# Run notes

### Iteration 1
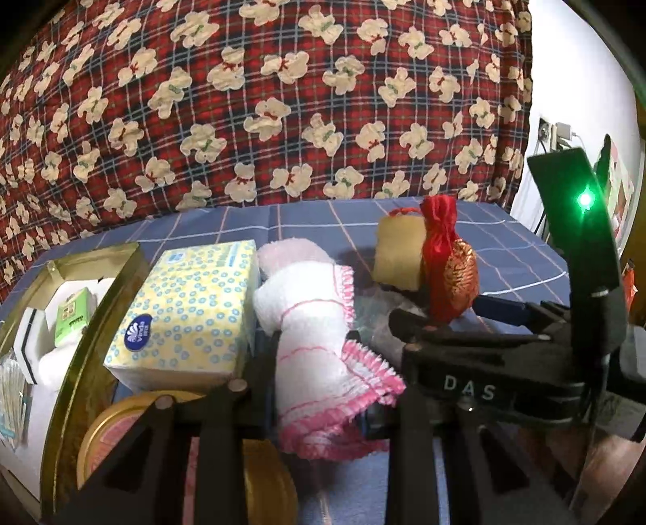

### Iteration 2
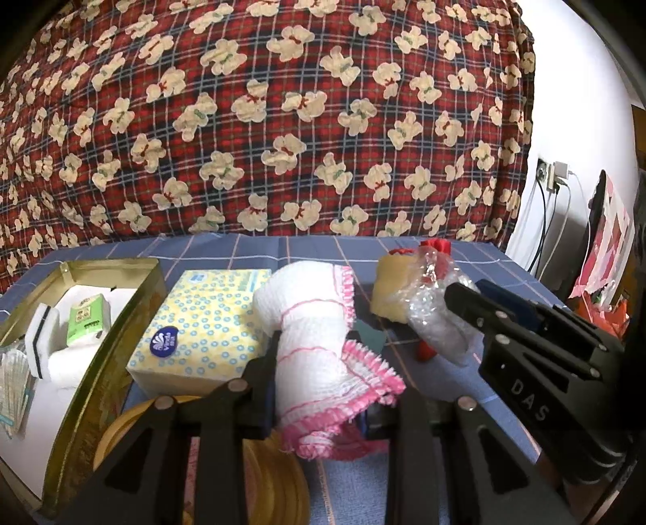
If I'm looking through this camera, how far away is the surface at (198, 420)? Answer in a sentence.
That's 63 mm.
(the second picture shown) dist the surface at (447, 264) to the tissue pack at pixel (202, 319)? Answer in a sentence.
They're about 174 mm apart.
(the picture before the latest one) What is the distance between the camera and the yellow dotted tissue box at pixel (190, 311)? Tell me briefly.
Roughly 134 mm.
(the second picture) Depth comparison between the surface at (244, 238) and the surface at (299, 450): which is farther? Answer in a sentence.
That's the surface at (244, 238).
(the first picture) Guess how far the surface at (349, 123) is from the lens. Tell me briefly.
Close to 364 mm.
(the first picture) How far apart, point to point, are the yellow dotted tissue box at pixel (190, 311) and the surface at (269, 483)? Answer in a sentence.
The distance is about 105 mm.
